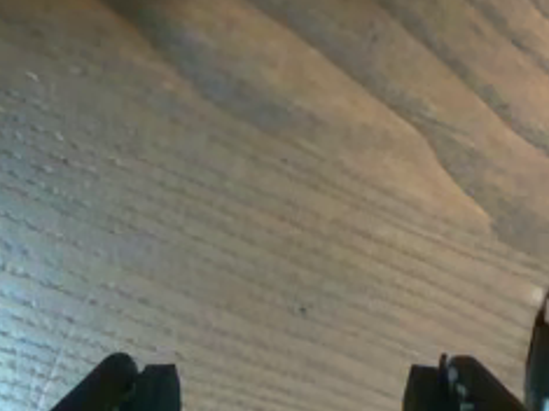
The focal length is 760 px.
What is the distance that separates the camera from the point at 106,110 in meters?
0.140

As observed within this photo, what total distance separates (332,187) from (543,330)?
3.14 inches

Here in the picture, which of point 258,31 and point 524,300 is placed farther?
point 524,300

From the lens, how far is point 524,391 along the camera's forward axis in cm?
20.9

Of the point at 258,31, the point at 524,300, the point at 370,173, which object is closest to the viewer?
the point at 258,31

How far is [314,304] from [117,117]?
2.47 inches

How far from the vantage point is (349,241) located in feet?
0.559

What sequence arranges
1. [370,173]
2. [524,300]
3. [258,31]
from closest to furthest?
1. [258,31]
2. [370,173]
3. [524,300]

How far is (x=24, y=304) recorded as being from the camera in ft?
0.487

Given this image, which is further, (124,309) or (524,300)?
(524,300)

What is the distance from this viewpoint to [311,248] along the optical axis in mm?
167

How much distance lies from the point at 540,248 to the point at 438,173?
4.1 centimetres

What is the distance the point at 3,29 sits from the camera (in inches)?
5.05

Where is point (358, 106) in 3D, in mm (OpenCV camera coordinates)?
(18, -21, 159)

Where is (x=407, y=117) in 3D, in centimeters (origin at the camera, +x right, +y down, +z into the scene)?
(2.9, -1.9, 16.4)

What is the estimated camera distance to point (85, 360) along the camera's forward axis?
0.517ft

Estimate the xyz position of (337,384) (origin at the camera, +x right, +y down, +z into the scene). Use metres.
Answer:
(0.015, 0.042, 0.184)

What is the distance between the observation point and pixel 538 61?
0.172 m

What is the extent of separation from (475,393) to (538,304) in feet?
0.408

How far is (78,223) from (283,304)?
0.163 feet

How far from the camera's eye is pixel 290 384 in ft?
0.588

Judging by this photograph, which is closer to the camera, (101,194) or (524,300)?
(101,194)

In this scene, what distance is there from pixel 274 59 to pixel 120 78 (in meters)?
0.030
